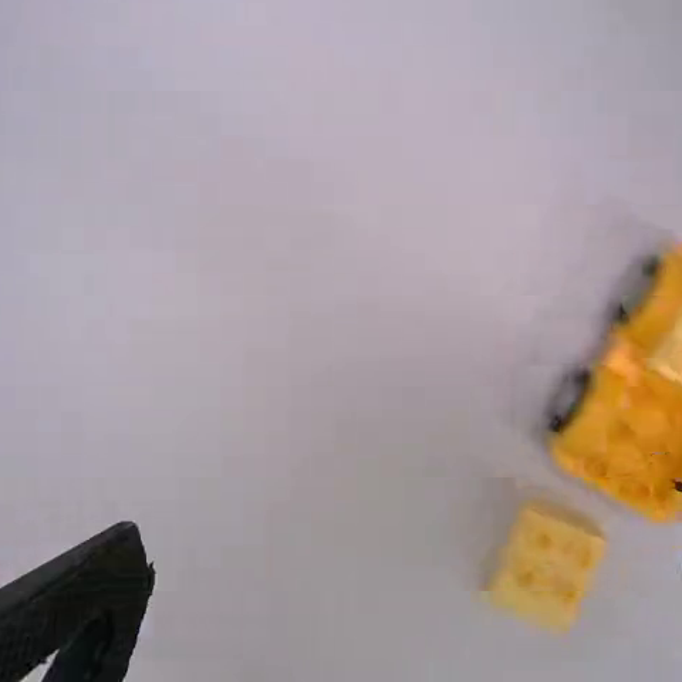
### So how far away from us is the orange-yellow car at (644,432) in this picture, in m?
It's roughly 0.198 m from the lens.

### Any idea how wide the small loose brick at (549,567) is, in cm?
I'd estimate 3.4 cm.

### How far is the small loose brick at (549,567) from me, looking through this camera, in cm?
Around 20.7 cm.

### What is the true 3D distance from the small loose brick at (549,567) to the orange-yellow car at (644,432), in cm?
Just about 6.2 cm.

